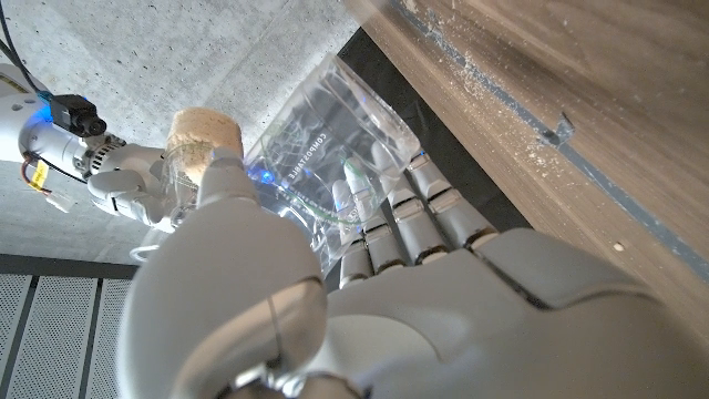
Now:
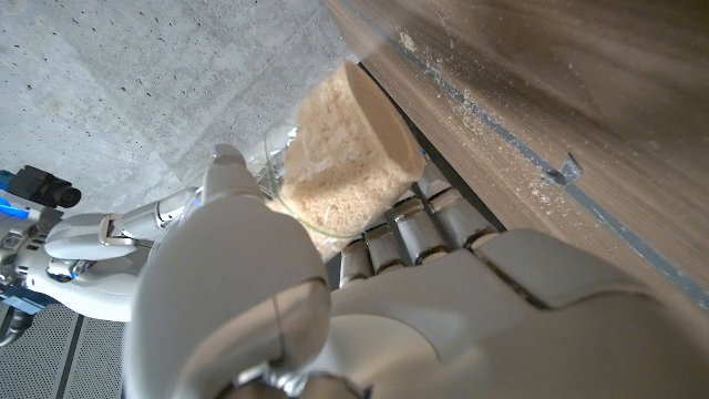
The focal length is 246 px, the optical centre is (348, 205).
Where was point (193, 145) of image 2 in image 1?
hidden
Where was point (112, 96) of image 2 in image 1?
[108, 70]
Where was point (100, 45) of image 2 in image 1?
[91, 15]
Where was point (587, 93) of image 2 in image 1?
[580, 50]
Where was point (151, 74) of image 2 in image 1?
[145, 45]
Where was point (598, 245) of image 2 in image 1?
[588, 203]
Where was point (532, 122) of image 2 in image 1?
[529, 83]
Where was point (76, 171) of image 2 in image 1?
hidden
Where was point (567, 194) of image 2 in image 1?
[561, 154]
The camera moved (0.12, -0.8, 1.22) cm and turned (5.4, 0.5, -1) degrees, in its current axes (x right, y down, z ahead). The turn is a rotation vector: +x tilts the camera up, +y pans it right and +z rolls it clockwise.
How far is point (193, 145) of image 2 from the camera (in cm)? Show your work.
In image 1: hidden, so can't triangulate
Estimated depth ≈ 90.2 cm
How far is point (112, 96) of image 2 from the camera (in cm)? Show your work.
In image 1: (108, 70)
Lens distortion: small, but non-square pixels can throw off triangulation
Estimated depth ≈ 72.0 cm
